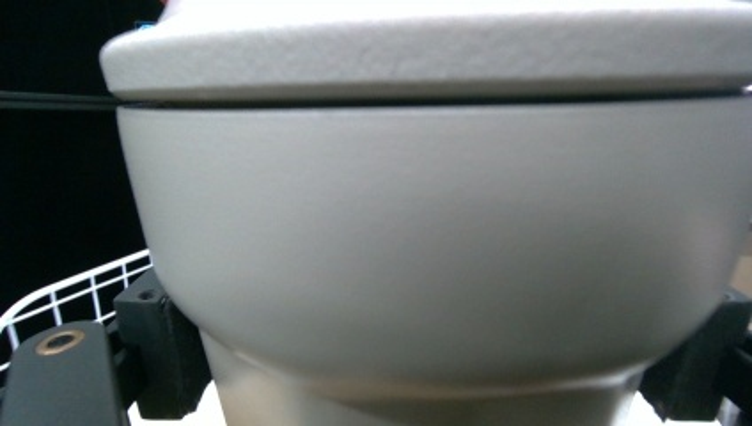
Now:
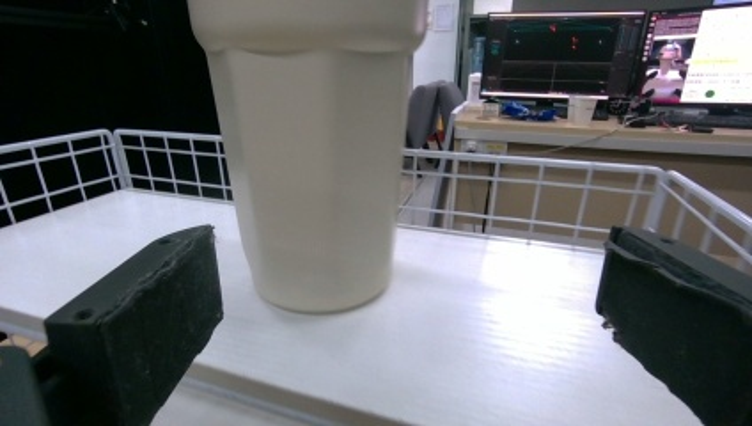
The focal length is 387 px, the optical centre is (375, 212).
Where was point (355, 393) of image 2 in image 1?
out of view
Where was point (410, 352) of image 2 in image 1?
out of view
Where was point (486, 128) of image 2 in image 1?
hidden
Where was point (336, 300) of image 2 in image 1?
out of view
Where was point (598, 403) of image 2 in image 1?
out of view
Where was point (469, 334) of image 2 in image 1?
out of view
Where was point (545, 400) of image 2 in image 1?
out of view
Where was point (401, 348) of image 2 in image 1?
out of view
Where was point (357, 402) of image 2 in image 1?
out of view
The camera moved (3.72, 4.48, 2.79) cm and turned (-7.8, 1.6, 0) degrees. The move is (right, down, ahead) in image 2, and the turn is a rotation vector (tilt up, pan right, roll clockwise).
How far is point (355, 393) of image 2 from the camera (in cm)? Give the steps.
Match in image 1: out of view, so can't triangulate
Depth: about 12.9 cm
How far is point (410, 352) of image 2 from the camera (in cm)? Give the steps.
Match in image 1: out of view, so can't triangulate
Depth: about 14.8 cm
